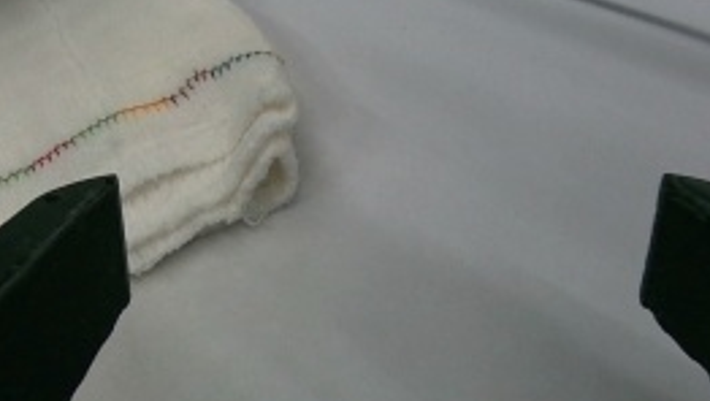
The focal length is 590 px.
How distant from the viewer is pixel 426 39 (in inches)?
6.87

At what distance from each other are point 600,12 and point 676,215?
0.104 metres

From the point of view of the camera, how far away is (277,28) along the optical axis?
186 mm

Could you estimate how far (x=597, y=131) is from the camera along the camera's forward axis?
0.493ft

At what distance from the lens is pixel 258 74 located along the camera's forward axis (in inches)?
6.16

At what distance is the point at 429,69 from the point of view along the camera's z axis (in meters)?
0.168

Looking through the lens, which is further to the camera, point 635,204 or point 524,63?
point 524,63

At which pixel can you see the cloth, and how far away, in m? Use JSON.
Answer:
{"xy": [28, 107], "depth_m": 0.183}

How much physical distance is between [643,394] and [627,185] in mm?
48

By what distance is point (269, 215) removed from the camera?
0.500 ft

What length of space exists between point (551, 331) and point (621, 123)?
0.191ft

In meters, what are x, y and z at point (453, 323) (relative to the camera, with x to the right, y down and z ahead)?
(0.021, 0.027, 0.132)

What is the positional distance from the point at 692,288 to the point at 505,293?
0.051 meters

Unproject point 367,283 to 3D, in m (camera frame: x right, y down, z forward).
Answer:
(0.003, 0.019, 0.140)

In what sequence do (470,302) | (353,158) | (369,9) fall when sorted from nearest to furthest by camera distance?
(470,302)
(353,158)
(369,9)

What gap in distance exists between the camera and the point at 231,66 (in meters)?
0.162

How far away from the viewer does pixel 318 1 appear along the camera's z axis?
0.623 ft

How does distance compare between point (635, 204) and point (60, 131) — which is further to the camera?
point (60, 131)
